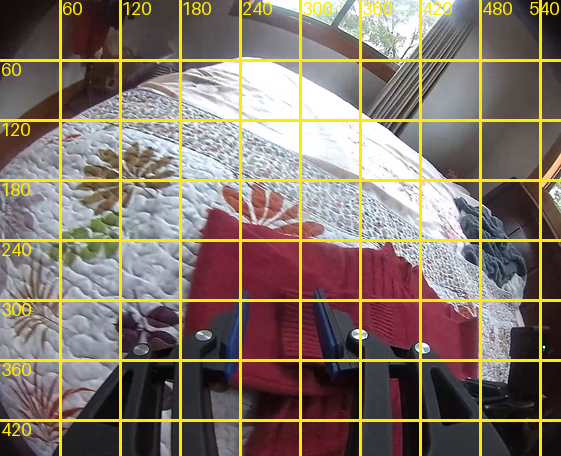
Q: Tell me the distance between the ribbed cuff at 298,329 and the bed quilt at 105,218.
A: 230 mm.
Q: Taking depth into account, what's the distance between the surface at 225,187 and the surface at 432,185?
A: 1019 mm.
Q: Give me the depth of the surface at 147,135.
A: 276 mm.
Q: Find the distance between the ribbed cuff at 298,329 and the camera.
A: 181 mm.
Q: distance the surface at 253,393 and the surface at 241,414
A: 23 mm.
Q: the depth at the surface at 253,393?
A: 152 mm.
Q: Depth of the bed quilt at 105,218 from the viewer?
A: 176 mm.
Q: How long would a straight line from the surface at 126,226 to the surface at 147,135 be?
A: 194 mm.
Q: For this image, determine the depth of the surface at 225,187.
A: 280 mm.
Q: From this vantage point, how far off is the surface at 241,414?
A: 135 mm.
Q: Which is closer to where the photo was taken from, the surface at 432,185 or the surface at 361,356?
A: The surface at 361,356.
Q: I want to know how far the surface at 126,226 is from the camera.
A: 182 mm.
